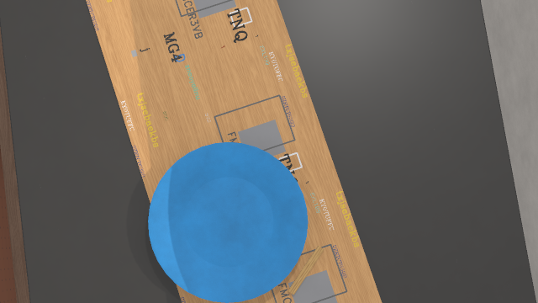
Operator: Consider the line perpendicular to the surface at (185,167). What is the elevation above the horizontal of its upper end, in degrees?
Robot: Approx. 65 degrees
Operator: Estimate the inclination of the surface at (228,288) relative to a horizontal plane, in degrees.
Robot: Approx. 25 degrees
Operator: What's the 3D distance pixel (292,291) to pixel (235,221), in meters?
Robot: Approx. 0.120 m
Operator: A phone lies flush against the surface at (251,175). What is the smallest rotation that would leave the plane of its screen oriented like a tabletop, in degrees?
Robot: Approx. 21 degrees
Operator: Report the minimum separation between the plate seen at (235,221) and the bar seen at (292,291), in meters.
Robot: Approx. 0.021 m
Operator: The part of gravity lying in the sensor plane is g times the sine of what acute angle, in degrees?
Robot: Approx. 7 degrees
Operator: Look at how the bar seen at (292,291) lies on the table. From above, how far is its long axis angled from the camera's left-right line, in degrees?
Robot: Approx. 56 degrees
